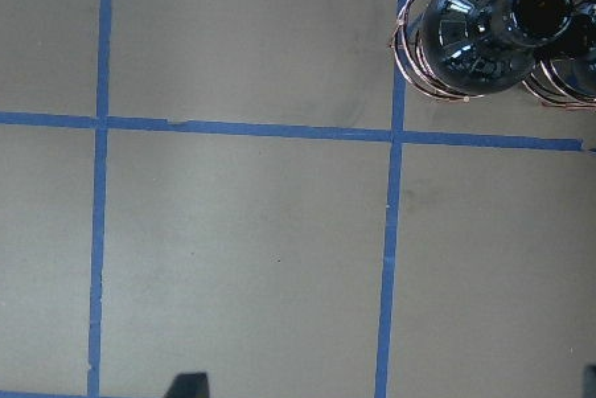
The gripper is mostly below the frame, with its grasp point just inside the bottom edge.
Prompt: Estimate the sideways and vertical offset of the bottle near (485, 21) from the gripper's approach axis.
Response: Move 6.1 centimetres right and 11.5 centimetres up.

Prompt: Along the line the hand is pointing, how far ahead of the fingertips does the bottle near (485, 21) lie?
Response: Approximately 17.6 centimetres.

